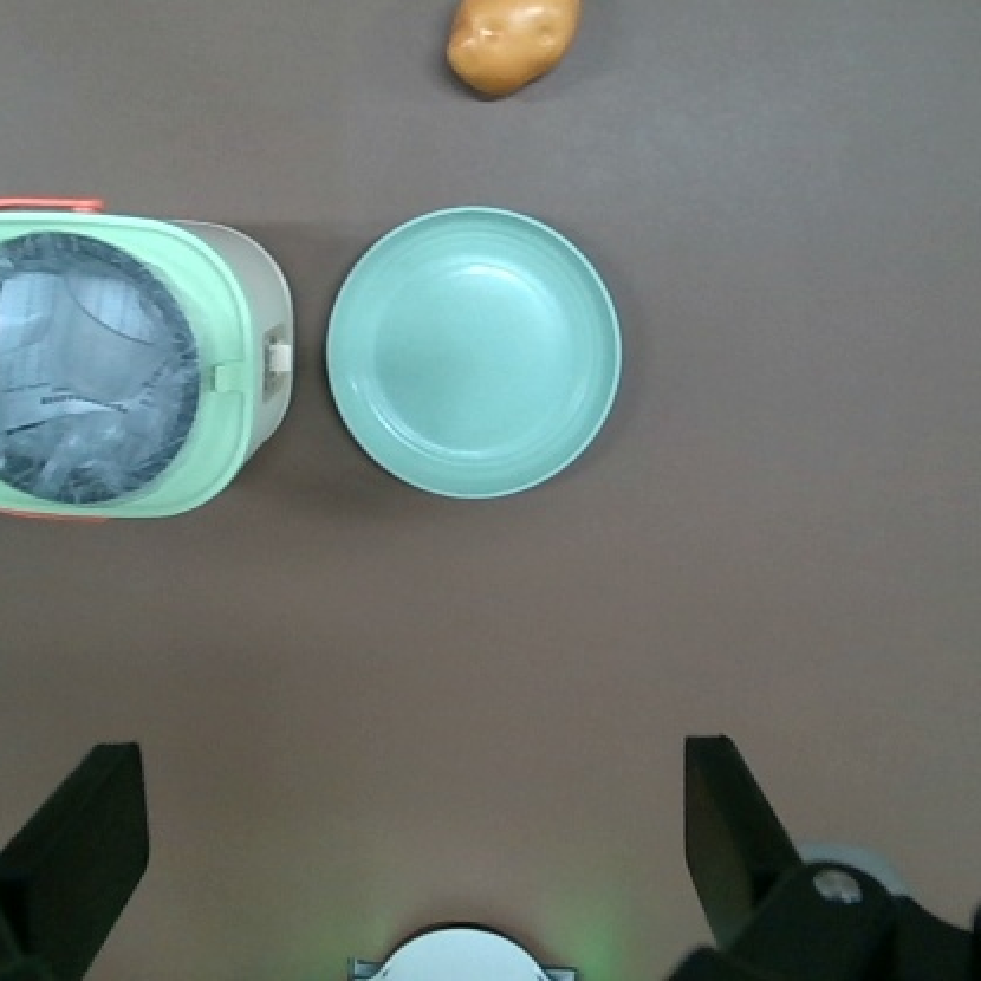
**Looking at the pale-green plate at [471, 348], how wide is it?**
0.200 meters

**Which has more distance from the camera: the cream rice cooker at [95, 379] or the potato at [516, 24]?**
the potato

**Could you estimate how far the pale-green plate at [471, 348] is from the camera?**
0.631 meters

